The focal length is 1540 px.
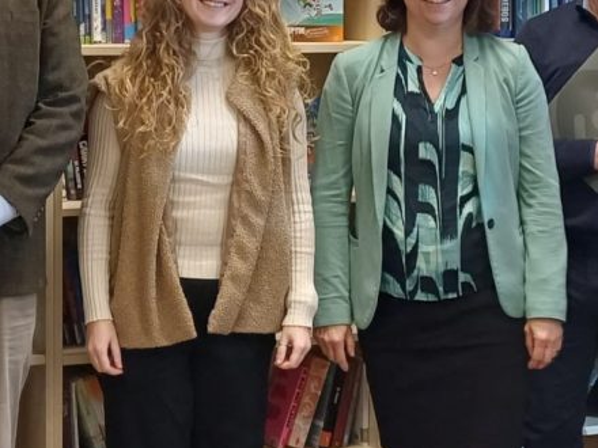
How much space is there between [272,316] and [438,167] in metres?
0.43

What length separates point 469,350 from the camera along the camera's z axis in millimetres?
2980

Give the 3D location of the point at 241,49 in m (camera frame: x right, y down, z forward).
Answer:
(-0.11, -0.33, 2.95)

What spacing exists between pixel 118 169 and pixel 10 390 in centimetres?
46

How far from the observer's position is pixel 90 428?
11.1 ft

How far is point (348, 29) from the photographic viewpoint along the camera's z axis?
3.65m

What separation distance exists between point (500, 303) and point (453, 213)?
0.20 meters

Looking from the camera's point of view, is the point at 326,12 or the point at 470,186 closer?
the point at 470,186

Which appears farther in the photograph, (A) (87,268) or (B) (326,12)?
(B) (326,12)

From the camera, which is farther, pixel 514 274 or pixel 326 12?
pixel 326 12

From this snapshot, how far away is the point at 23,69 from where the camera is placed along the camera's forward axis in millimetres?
2794

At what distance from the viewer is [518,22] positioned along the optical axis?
368cm

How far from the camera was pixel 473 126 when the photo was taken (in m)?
2.94

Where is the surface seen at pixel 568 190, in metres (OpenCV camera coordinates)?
(0.56, -0.07, 3.14)

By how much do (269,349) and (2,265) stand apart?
55cm

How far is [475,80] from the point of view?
2.96m

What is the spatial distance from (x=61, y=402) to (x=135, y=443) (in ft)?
1.36

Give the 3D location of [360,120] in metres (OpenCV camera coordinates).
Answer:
(0.12, -0.20, 2.99)

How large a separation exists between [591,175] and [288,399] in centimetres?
89

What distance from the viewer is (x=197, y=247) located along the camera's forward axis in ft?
9.64

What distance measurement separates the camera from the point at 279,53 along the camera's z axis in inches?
117
